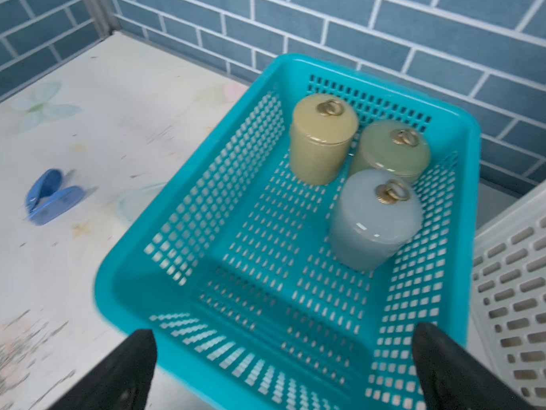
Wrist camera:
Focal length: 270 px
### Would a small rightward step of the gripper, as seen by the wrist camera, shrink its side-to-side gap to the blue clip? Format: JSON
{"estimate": "no"}

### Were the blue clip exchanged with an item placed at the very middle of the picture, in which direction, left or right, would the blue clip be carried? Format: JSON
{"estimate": "right"}

